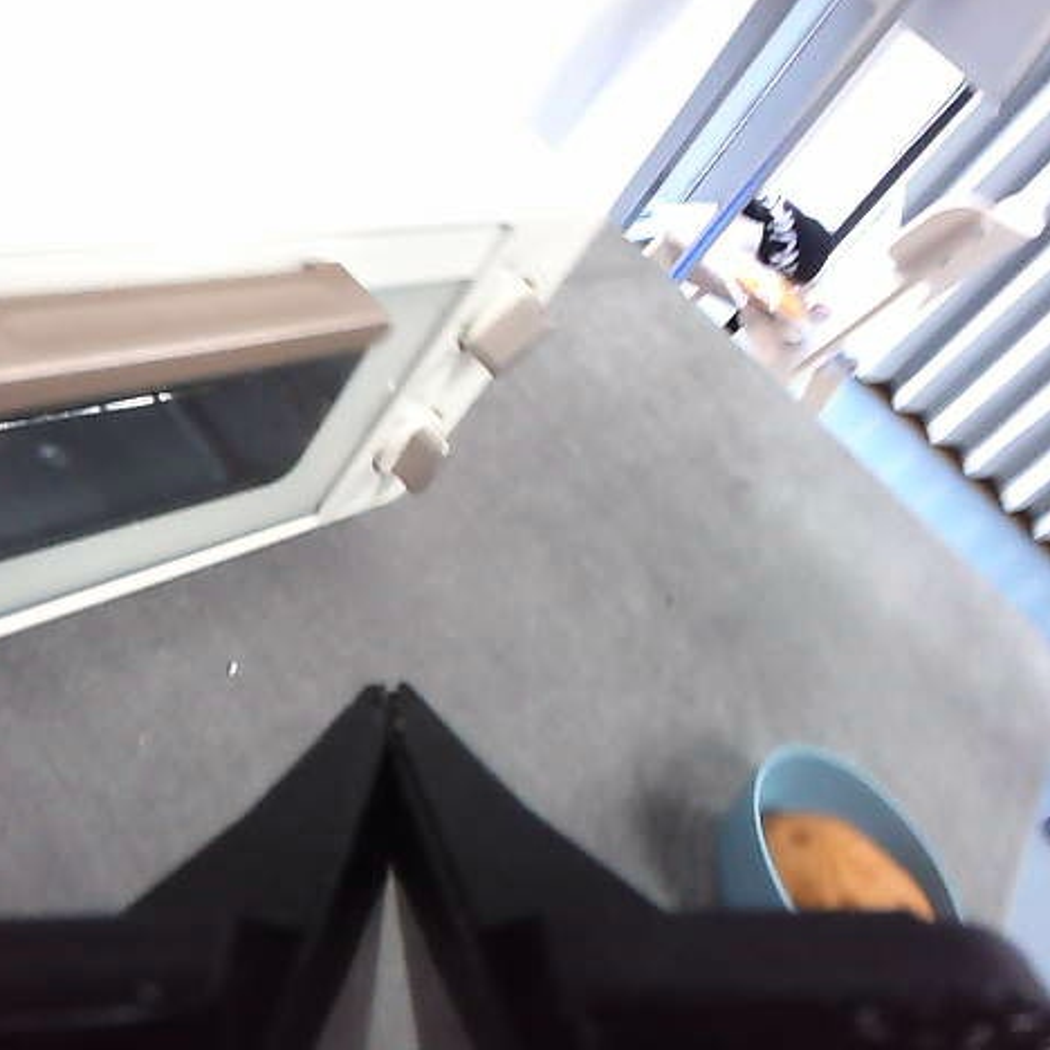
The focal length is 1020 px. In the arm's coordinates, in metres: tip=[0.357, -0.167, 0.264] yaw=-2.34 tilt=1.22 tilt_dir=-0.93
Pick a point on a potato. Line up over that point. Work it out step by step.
Potato: pixel (842, 864)
Spot straight below the gripper: below the image
Offset right in the image: about 0.298 m
Offset up in the image: about 0.151 m
Image right, in the arm's axes = (cos(yaw), sin(yaw)) = (cos(-2.34), sin(-2.34)) = (-0.696, -0.718)
Image up, in the arm's axes = (-sin(yaw), cos(yaw)) = (0.718, -0.696)
Move = offset right * image right + offset up * image up = 0.298 * (-0.696, -0.718) + 0.151 * (0.718, -0.696) = (-0.099, -0.319) m
New position = tip + move = (0.357, -0.167) + (-0.099, -0.319) = (0.258, -0.486) m
Distance to move = sqrt((-0.099)^2 + (-0.319)^2) = 0.334 m
Lined up to begin with (within 0.02 m)? 0.334 >= 0.02, so no
